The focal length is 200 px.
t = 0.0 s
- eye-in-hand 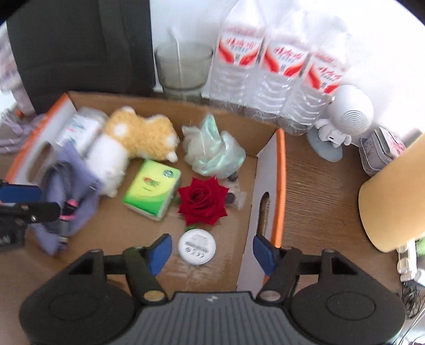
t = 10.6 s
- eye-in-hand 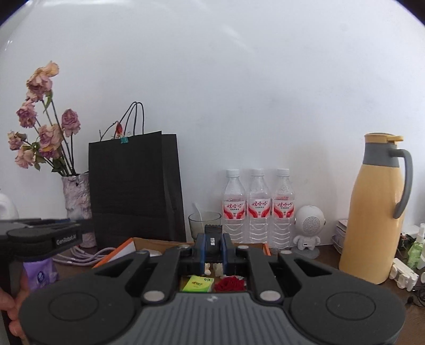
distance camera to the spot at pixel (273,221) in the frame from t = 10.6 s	47.5 centimeters
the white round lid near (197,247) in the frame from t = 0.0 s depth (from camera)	21.1 centimeters
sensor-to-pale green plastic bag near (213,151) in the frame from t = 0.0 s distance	22.1 centimeters
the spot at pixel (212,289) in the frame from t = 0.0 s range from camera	20.1 centimeters
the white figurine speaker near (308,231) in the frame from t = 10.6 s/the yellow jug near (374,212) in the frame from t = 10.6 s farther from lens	the white figurine speaker
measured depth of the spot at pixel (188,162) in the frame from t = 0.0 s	24.9 centimeters
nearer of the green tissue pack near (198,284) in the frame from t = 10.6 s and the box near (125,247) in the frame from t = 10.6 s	the green tissue pack
